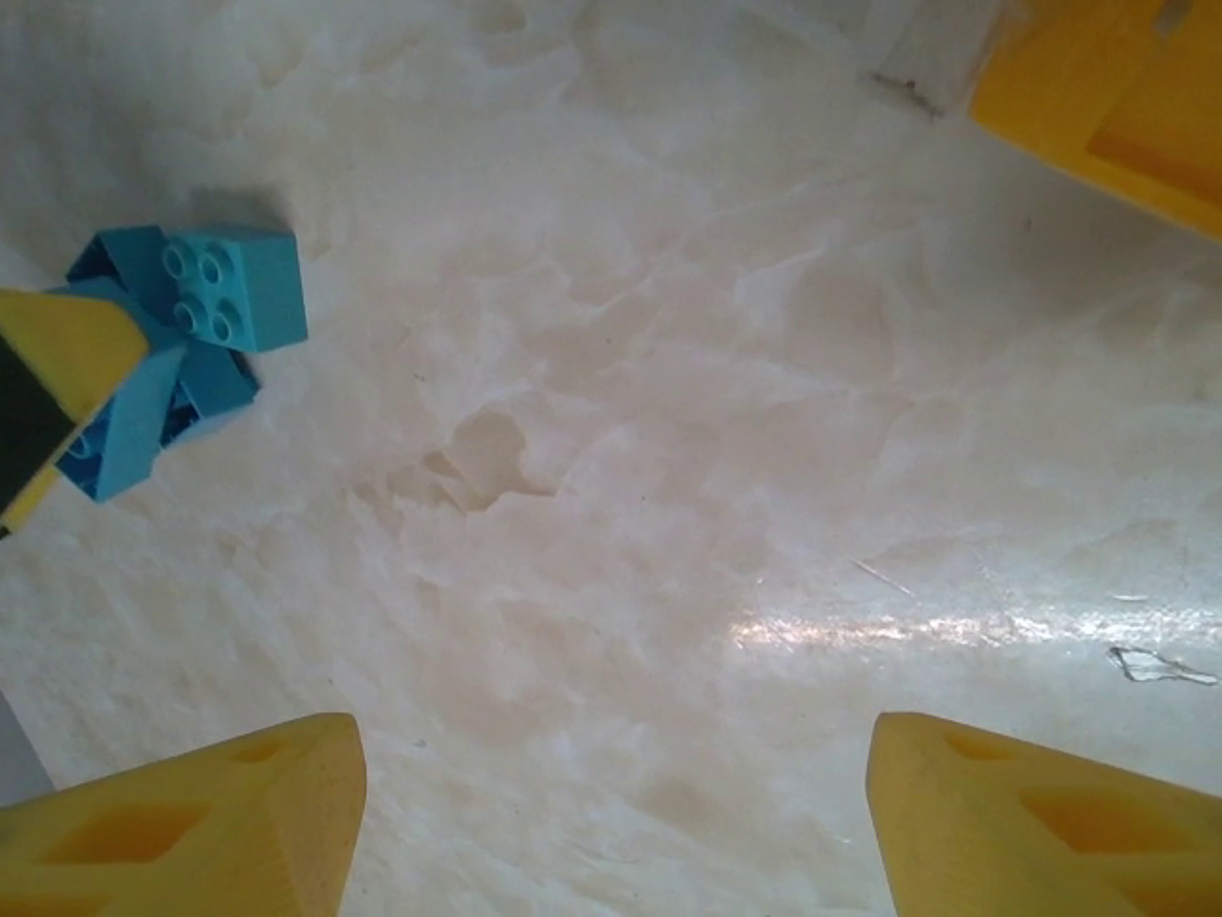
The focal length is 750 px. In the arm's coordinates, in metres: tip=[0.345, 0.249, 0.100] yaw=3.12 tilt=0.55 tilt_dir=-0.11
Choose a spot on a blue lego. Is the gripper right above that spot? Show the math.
Blue lego: at (235, 276)
Going straight down, the gripper lands at: (824, 491)
Gap right in the picture ≈ -0.160 m
Gap up in the picture ≈ 0.036 m
Picture right, in the arm's axes = (cos(yaw), sin(yaw)) = (cos(3.12), sin(3.12)) = (-1.000, 0.022)
Picture up, in the arm's axes = (-sin(yaw), cos(yaw)) = (-0.022, -1.000)
Move = gap right · picture right + gap up · picture up = -0.160 · (-1.000, 0.022) + 0.036 · (-0.022, -1.000) = (0.159, -0.040) m
Target = tip + move = (0.345, 0.249) + (0.159, -0.040) = (0.504, 0.209) m
Distance to move = √(0.159² + (-0.040)²) = 0.164 m
Lined up (within 0.02 m)? 0.164 ≥ 0.02, so no
